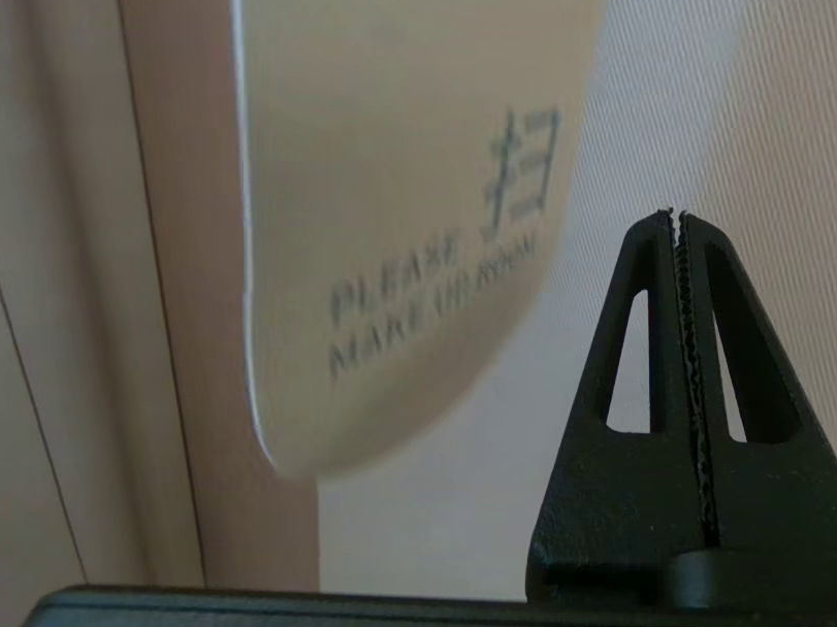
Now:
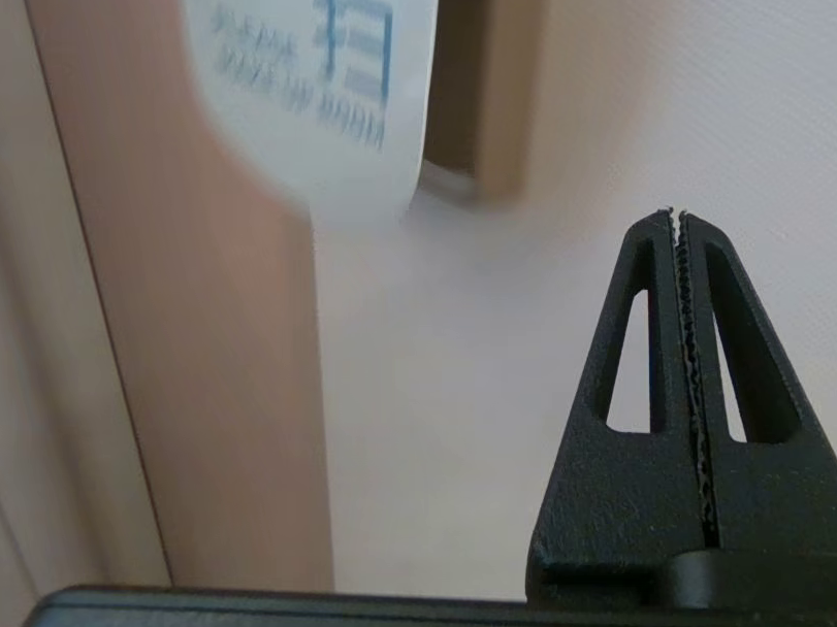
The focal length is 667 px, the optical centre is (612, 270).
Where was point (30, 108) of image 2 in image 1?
[112, 94]
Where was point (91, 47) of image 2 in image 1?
[168, 42]
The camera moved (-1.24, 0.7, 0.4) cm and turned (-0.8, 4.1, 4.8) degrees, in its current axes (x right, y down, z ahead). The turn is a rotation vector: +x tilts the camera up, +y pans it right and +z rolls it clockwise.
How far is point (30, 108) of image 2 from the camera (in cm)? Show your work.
Same point in image 1: (112, 94)
Lens distortion: too large to triangulate
Depth by eye: about 44.6 cm
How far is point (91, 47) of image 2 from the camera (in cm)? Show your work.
Same point in image 1: (168, 42)
Lens distortion: too large to triangulate
Depth by eye: about 39.6 cm
